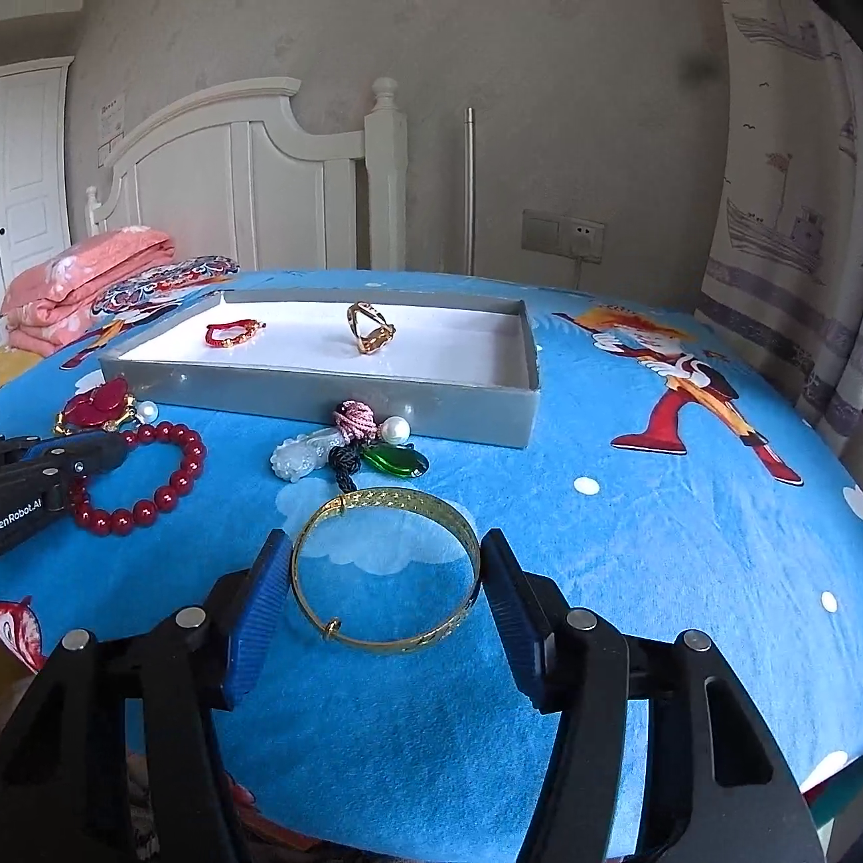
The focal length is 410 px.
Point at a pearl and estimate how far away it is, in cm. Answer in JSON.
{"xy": [395, 429], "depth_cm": 19.4}
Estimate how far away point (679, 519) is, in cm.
14.9
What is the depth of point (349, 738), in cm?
8.8
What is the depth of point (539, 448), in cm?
19.8
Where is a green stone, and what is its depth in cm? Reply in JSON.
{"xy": [403, 463], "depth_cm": 18.1}
